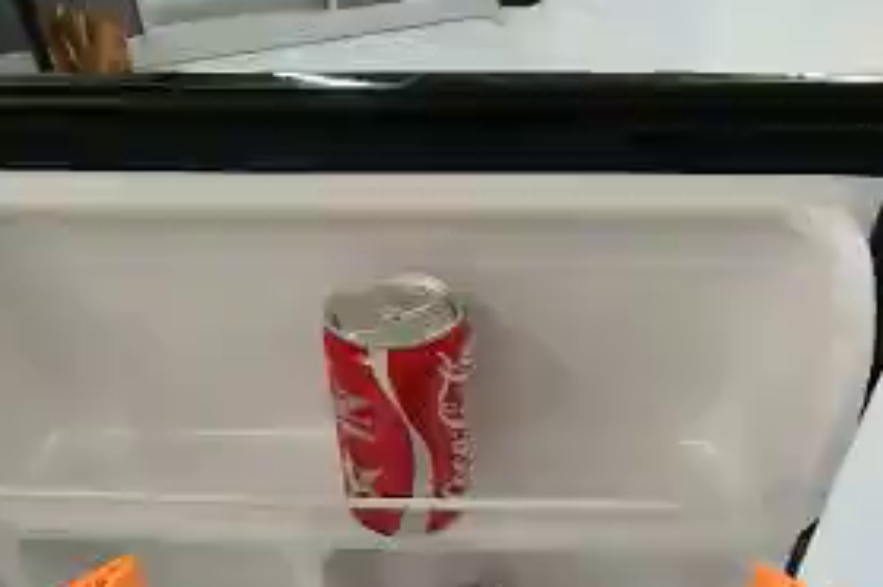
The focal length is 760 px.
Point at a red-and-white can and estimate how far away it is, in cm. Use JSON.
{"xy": [401, 360], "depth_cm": 27.6}
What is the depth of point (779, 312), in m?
0.30
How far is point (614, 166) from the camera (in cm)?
28.7
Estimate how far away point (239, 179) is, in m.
0.29
